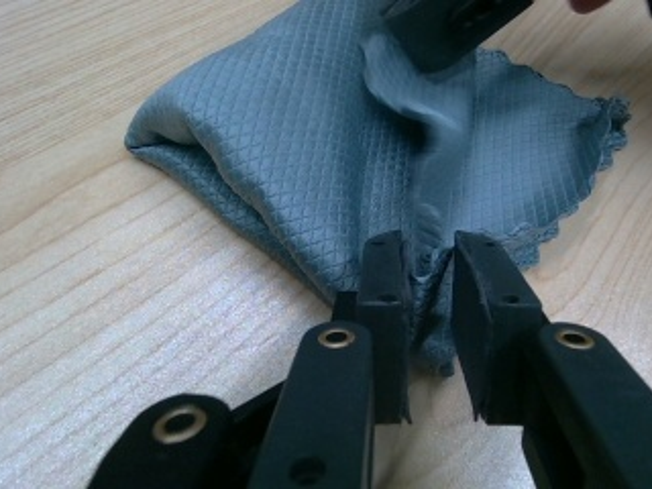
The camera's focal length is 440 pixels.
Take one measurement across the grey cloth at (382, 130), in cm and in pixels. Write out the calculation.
Real span ≈ 9.6 cm
Edge pixels: (255, 34), (536, 247)
Span in pixels = √((536 − 255)² + (247 − 34)²) = 353 px
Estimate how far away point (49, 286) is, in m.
0.107
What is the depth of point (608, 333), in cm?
12.0
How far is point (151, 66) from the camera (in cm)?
15.1
